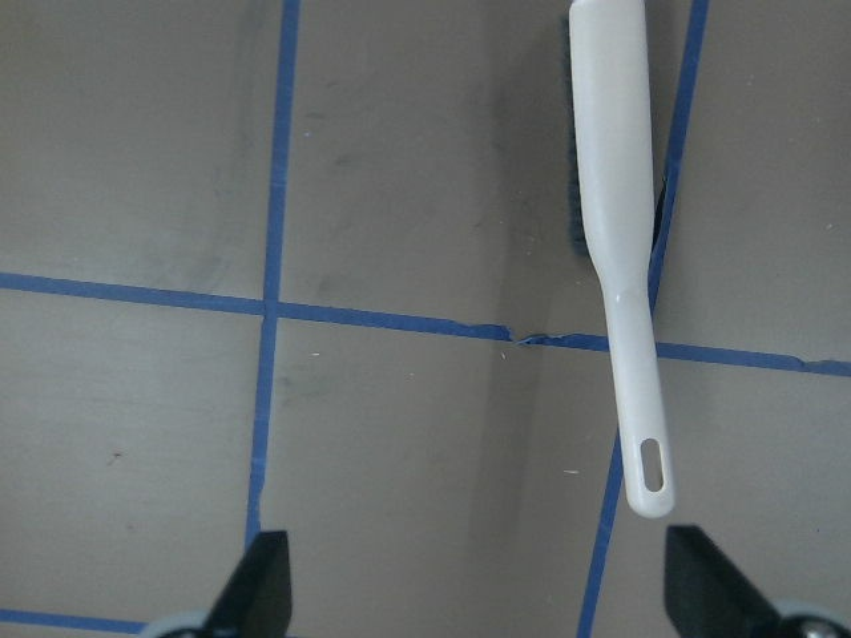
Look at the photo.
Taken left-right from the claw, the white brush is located eight centimetres to the right.
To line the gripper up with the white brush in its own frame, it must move nineteen centimetres up.
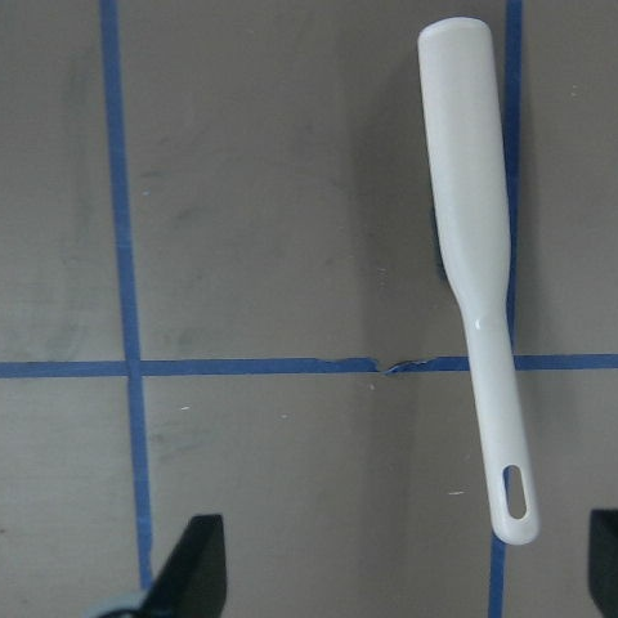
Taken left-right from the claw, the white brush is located four centimetres to the right.
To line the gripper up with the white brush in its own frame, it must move fourteen centimetres up.
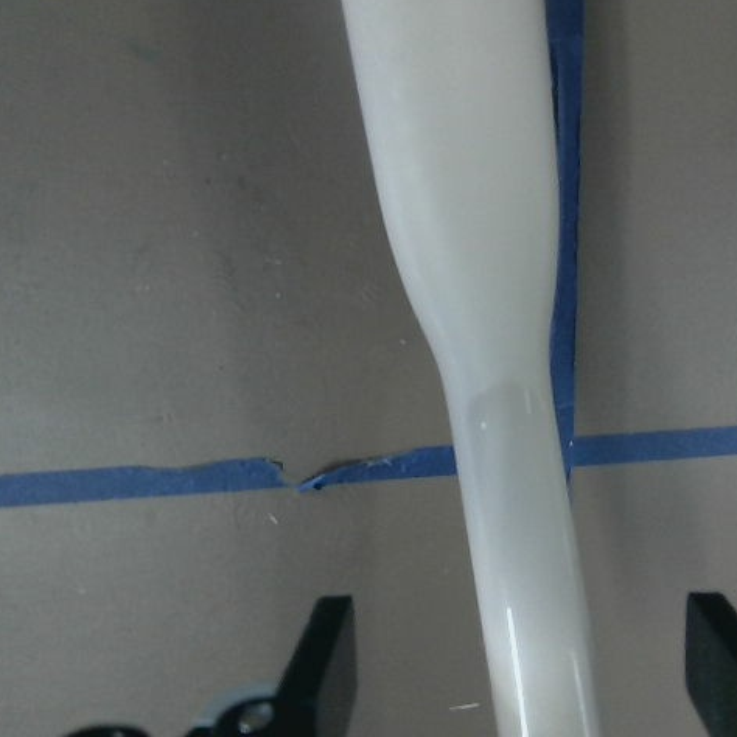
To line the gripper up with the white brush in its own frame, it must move twelve centimetres up.
